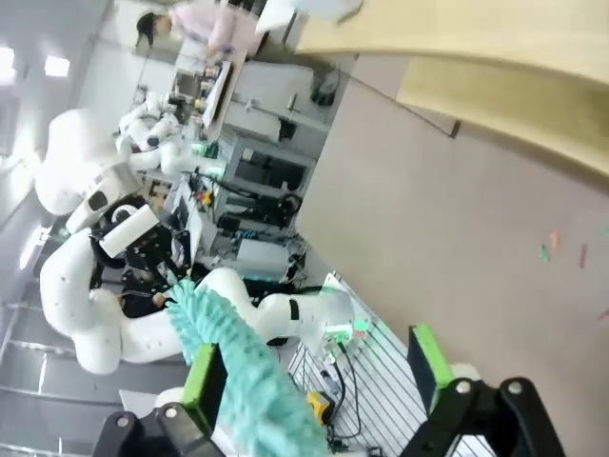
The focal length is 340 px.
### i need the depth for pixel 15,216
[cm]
294.6 centimeters

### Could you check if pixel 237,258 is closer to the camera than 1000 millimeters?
No

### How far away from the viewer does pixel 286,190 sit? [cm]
230.8 centimeters

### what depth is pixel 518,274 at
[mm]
437 millimeters

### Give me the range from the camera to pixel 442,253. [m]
0.563 meters

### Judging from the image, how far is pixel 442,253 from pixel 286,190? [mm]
1813 millimeters

